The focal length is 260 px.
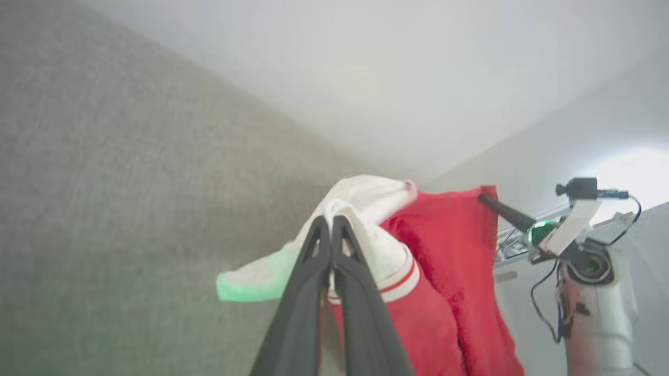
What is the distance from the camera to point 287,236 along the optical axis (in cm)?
19.6

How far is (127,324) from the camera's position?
0.368ft

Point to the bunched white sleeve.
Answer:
(366, 198)

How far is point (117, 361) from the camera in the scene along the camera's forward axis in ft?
0.34

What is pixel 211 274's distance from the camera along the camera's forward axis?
14.6cm

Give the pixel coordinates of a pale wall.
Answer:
(391,68)
